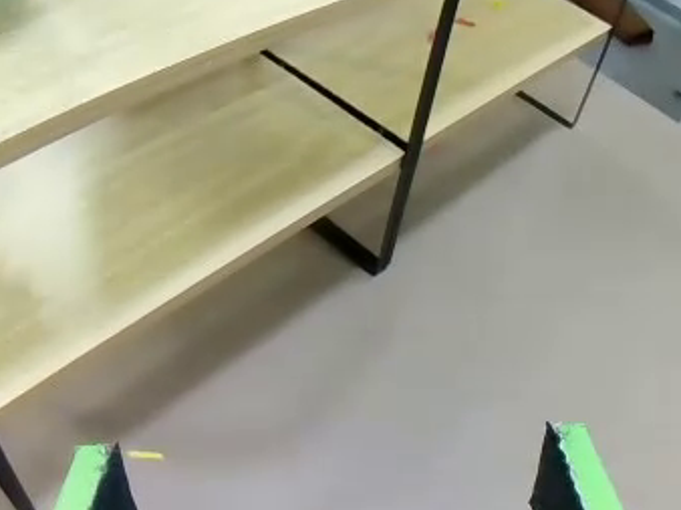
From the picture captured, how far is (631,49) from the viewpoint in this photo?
9.008 feet

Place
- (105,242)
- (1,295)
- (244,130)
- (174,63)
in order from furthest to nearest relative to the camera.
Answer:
(244,130)
(105,242)
(1,295)
(174,63)

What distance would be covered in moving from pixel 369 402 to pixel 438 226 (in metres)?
0.24

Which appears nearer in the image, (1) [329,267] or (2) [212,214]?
(2) [212,214]

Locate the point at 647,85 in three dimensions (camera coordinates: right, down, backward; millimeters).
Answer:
(1171, -648, -2572)

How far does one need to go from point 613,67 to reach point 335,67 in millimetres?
2267

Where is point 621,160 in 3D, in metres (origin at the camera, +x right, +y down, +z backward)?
(0.376, -0.128, -0.926)

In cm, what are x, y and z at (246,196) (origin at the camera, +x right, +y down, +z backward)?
(-7.2, -4.5, -55.5)

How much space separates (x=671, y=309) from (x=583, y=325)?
4.92 inches

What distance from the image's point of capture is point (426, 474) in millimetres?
593

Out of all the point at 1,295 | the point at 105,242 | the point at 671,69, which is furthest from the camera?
the point at 671,69

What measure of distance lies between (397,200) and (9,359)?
0.36m

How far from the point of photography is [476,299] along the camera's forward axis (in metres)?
0.73

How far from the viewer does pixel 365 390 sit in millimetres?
641

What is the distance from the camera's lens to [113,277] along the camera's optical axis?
485 millimetres

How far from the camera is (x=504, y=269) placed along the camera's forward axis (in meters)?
0.76

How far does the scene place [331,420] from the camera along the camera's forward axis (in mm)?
616

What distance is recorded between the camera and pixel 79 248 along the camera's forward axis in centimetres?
49.7

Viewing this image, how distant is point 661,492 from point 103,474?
0.62m

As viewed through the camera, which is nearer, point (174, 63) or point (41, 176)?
point (174, 63)

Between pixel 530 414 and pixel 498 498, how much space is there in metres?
0.10

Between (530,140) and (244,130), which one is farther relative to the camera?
(530,140)

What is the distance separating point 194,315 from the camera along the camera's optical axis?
0.67 meters
